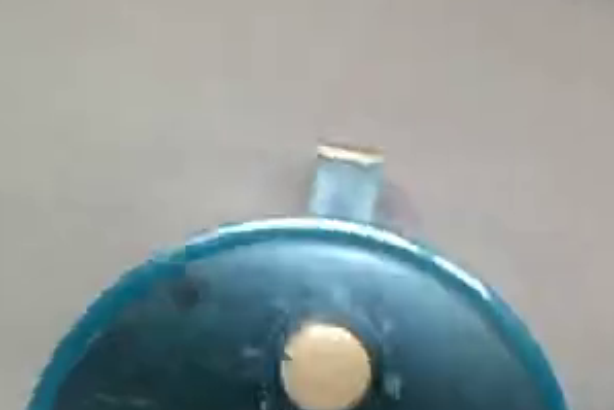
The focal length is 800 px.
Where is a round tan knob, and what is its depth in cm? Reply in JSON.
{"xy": [326, 361], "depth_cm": 26.8}
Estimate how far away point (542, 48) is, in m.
0.548
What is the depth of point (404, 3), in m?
0.541
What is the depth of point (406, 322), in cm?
28.9
